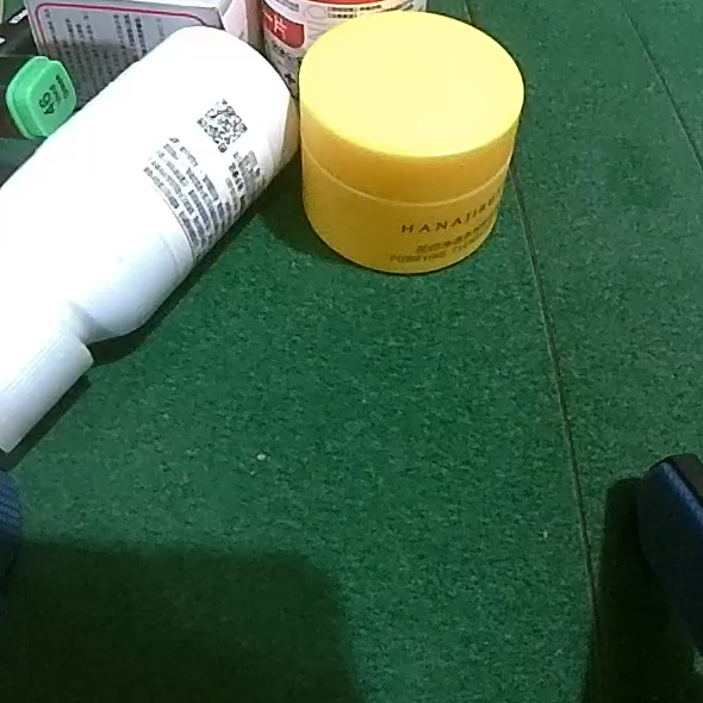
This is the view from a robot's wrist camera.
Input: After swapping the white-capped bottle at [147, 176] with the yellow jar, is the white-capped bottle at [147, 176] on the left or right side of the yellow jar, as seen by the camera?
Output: Right
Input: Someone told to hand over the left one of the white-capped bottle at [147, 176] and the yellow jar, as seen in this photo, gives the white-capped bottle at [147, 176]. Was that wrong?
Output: No
